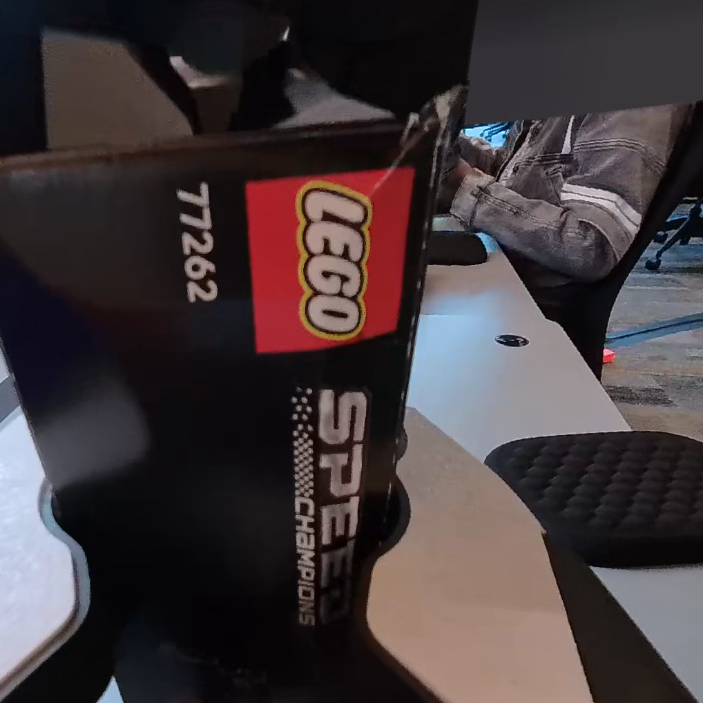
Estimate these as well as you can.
From the lens, pixel (x=380, y=157) is about 6.8 centimeters away.
The segment joining pixel (x=518, y=137) and pixel (x=266, y=318) has a length of 125.3 centimeters.
Seen from the camera, pixel (x=496, y=309) lies further off than pixel (x=391, y=638) by about 75.2 centimeters.
The camera is separated from pixel (x=518, y=137) by 122.8 centimeters.
From the lens, pixel (x=692, y=608) is about 34.6 centimeters away.
Pixel (x=102, y=410) has a depth from the camera of 7.2 centimeters.
The camera sees pixel (x=266, y=318) at a depth of 7.0 centimeters.
The real-world distance between pixel (x=102, y=410) and pixel (x=692, y=608) is approximately 38.2 centimeters.
